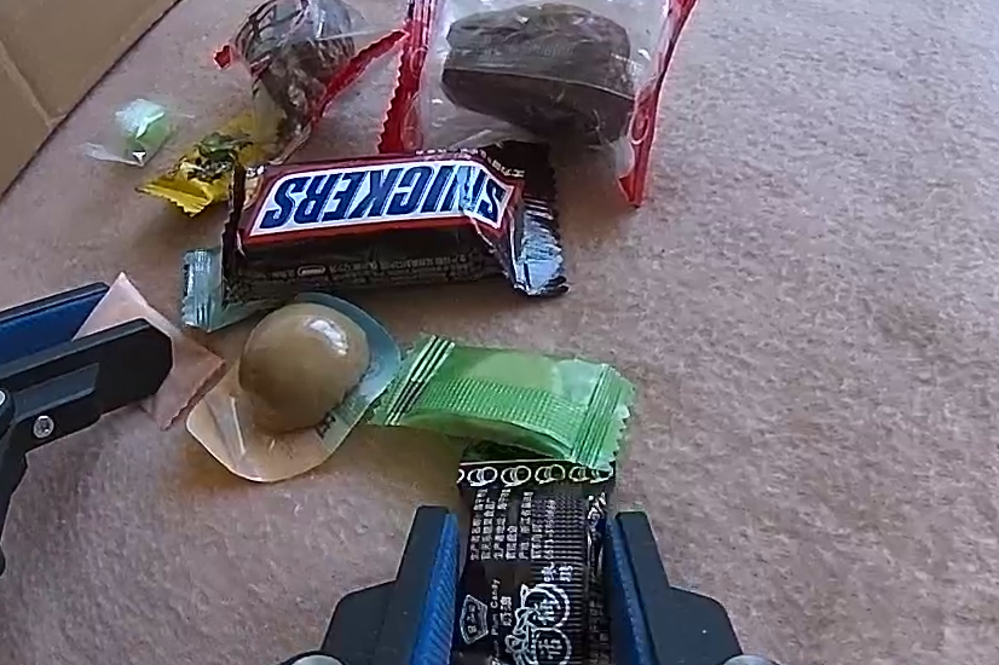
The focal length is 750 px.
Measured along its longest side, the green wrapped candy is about 46 mm.
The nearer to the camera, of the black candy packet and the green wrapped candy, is the black candy packet.
